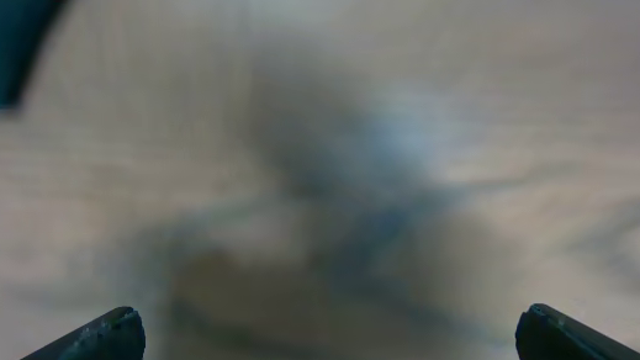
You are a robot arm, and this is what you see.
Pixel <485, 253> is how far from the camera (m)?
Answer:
0.162 metres.
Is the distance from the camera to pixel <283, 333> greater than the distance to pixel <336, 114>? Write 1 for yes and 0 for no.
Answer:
0
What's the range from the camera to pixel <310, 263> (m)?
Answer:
0.161 metres.
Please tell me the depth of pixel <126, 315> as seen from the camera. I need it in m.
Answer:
0.093 metres.
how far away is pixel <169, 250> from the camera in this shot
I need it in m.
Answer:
0.162 metres.
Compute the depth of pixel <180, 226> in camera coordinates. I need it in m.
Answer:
0.165 metres.
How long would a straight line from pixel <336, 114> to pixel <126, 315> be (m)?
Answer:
0.121 metres.
